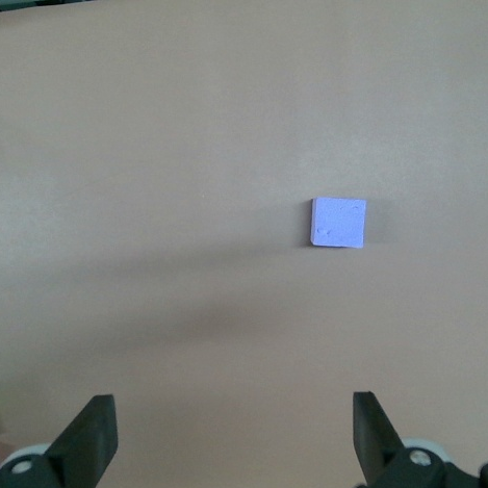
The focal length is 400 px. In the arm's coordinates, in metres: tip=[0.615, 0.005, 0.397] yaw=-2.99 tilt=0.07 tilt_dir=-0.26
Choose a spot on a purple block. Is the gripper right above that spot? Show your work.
Purple block: at (337, 217)
Spot straight below the gripper: (270, 269)
Error right in the picture ≈ 0.084 m
Error up in the picture ≈ 0.070 m
Picture right, in the arm's axes = (cos(yaw), sin(yaw)) = (cos(-2.99), sin(-2.99)) = (-0.989, -0.151)
Picture up, in the arm's axes = (-sin(yaw), cos(yaw)) = (0.151, -0.989)
Move = error right × picture right + error up × picture up = 0.084 × (-0.989, -0.151) + 0.070 × (0.151, -0.989) = (-0.073, -0.082) m
Goal = tip + move = (0.615, 0.005) + (-0.073, -0.082) = (0.542, -0.077) m
Length of the move = √((-0.073)² + (-0.082)²) = 0.110 m
Lined up (within 0.02 m)? 0.110 ≥ 0.02, so no
